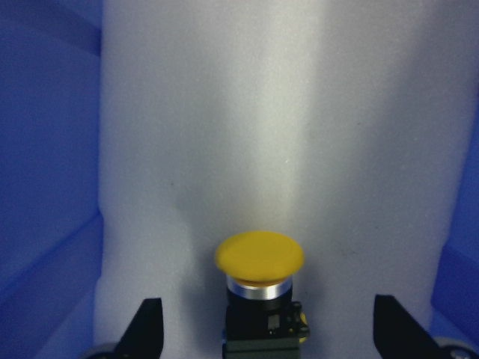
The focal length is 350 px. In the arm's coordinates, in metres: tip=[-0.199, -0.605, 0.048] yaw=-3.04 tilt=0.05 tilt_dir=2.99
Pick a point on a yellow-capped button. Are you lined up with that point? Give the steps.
Yellow-capped button: at (258, 257)
Where the gripper would land: (266, 304)
Error right in the image ≈ -0.004 m
Error up in the image ≈ 0.023 m
Image right, in the arm's axes = (cos(yaw), sin(yaw)) = (cos(-3.04), sin(-3.04)) = (-0.995, -0.101)
Image up, in the arm's axes = (-sin(yaw), cos(yaw)) = (0.101, -0.995)
Move = error right * image right + error up * image up = -0.004 * (-0.995, -0.101) + 0.023 * (0.101, -0.995) = (0.006, -0.022) m
Goal = tip + move = (-0.199, -0.605) + (0.006, -0.022) = (-0.193, -0.627) m
Length of the move = sqrt(0.006^2 + (-0.022)^2) = 0.023 m
Lined up (within 0.02 m)? 0.023 >= 0.02, so no
